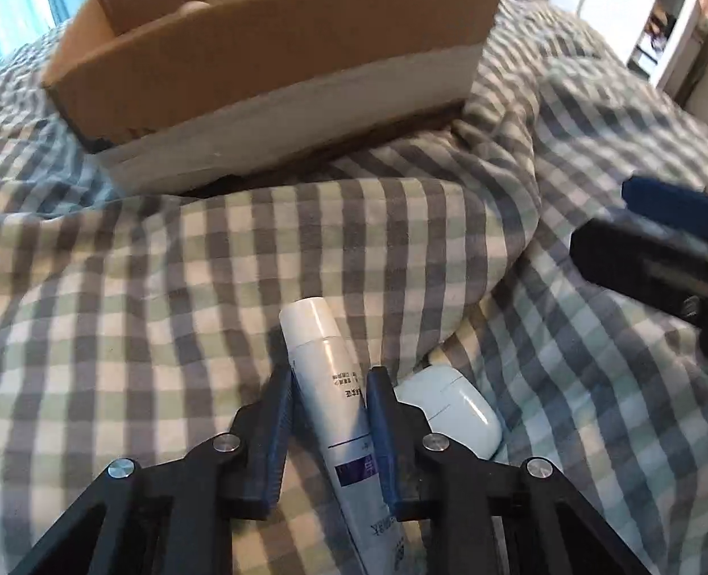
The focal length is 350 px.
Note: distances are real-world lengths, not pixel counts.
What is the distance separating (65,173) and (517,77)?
328 mm

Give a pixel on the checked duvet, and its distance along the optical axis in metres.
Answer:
[114, 326], 0.096 metres

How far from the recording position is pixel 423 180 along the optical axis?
0.151 meters

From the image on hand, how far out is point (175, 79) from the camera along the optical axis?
9.7 centimetres

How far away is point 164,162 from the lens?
12.7 cm

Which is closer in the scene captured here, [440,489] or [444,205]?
[440,489]

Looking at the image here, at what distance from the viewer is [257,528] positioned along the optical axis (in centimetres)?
7.9

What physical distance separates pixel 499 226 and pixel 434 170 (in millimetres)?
42

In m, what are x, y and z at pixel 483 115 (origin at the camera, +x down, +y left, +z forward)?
(-0.107, -0.083, 0.190)

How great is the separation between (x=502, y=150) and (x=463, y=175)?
0.028 m

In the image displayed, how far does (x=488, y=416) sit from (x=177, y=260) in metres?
0.135

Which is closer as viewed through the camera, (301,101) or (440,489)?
(440,489)

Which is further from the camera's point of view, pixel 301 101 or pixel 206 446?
pixel 301 101

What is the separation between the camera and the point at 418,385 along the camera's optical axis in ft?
0.442

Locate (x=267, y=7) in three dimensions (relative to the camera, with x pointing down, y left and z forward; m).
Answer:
(-0.098, 0.028, 0.091)

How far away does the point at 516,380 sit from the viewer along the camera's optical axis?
0.414 ft

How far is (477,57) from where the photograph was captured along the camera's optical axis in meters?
0.164

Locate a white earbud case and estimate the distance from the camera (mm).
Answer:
(455, 409), 126 mm

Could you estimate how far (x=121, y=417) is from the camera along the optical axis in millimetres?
78
